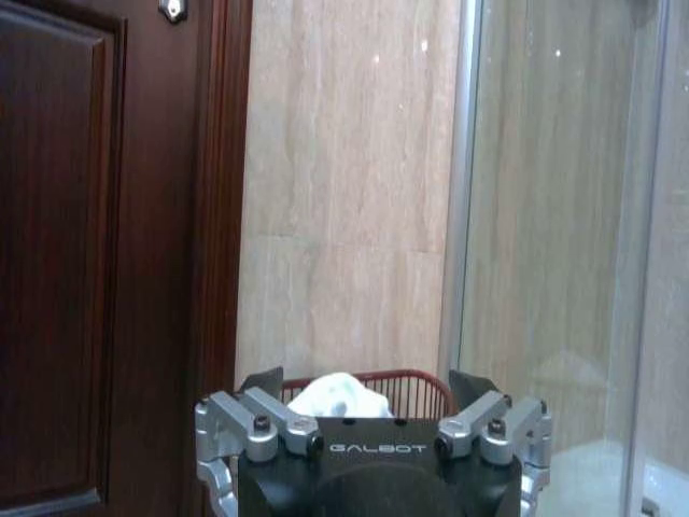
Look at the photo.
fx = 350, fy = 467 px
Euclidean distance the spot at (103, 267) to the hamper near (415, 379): 60.5 cm
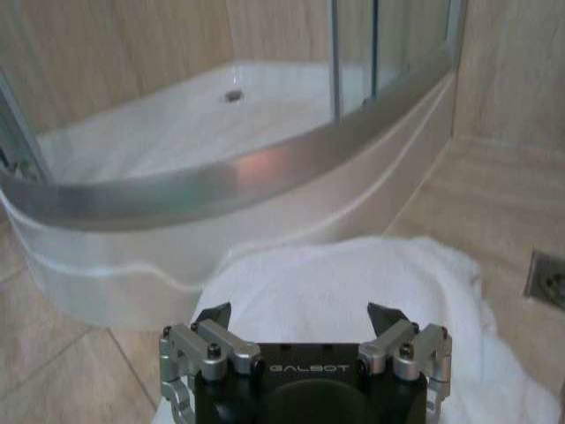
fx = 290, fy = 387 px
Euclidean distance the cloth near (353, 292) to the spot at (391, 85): 29.4 cm
